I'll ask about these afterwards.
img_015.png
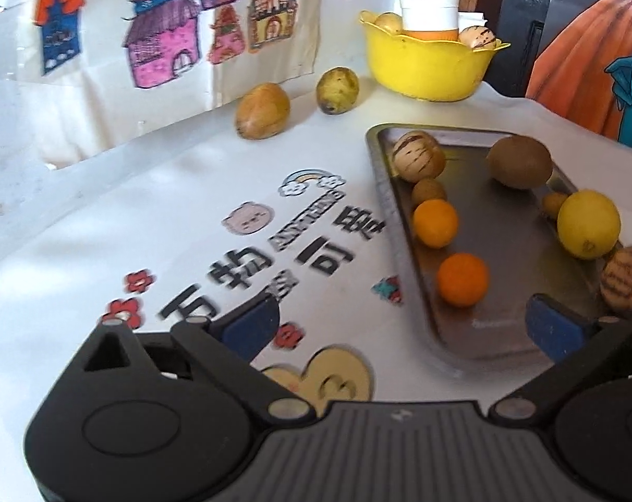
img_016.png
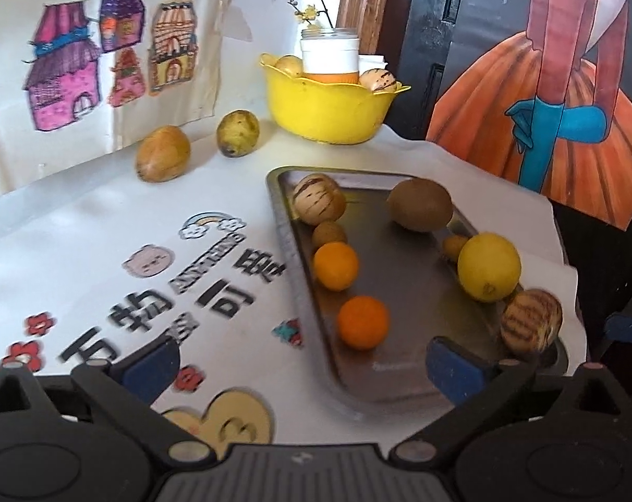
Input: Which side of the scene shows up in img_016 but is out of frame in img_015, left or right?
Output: right
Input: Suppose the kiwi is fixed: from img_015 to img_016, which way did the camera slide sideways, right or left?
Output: right
